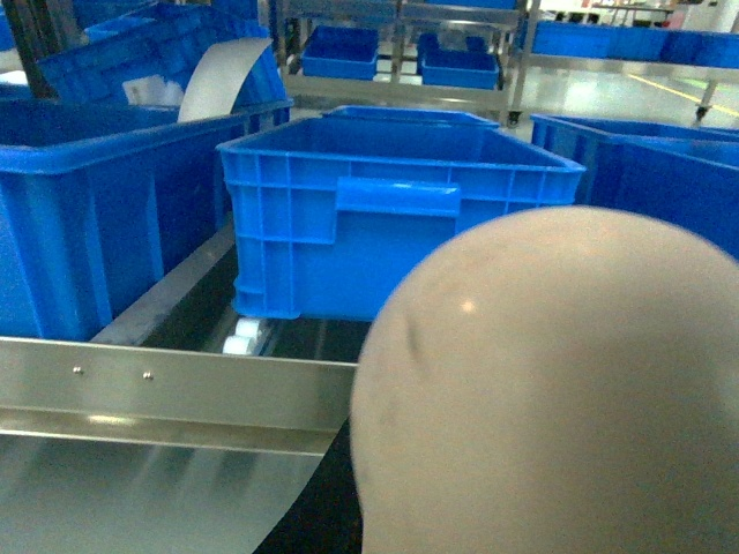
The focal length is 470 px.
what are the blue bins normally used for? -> They're normally used for storing and moving goods.
For this image, determine the depth of the surface at x=581, y=227. Round it. -> 3 inches
Okay, the surface at x=361, y=386 versus the surface at x=206, y=226: which one's closer to the camera? -> the surface at x=361, y=386
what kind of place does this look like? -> It looks like an indoor warehouse or industrial space.
Distance of the tray at x=462, y=254 from the lens? Round it. -> 3 inches
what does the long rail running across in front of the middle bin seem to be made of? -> bare, silvery metal
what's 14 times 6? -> 14 times 6 is 84.
